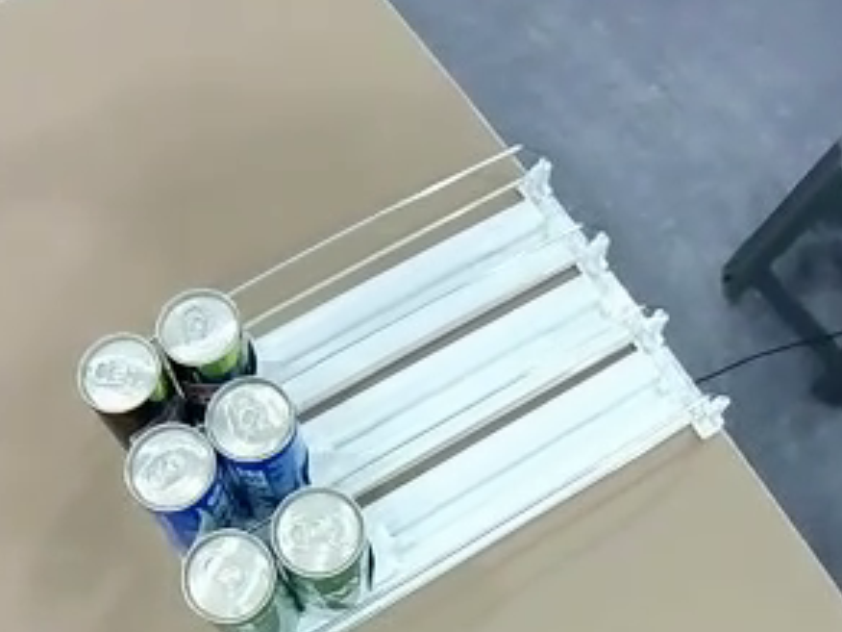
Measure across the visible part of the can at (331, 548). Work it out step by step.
Real size ≈ 5.3 cm
Edges: (272, 548), (370, 548)
Size in the image = 370 − 272 = 98 px
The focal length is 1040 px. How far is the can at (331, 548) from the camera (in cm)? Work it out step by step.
Depth = focal length × real size / size in the image = 1040 × 5.3 / 98 = 56.2 cm
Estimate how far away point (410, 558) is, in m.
0.693
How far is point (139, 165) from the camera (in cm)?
79.9
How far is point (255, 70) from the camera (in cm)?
83.8
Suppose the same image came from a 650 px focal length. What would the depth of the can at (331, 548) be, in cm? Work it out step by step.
Depth = focal length × real size / size in the image = 650 × 5.3 / 98 = 35.2 cm
